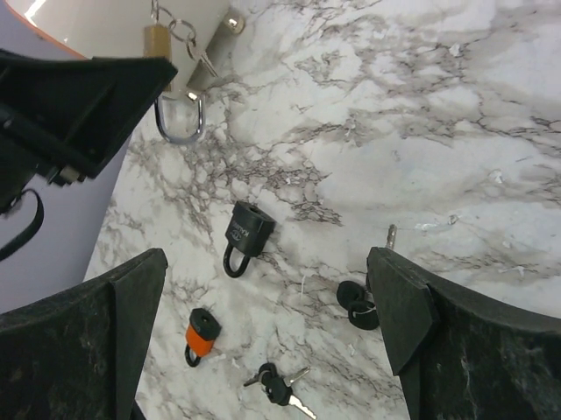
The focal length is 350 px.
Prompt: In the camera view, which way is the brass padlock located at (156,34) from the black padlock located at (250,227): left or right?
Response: Left.

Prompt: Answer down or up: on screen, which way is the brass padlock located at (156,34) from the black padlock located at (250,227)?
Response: Up.

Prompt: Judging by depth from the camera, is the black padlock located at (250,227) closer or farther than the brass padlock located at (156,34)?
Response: Farther.

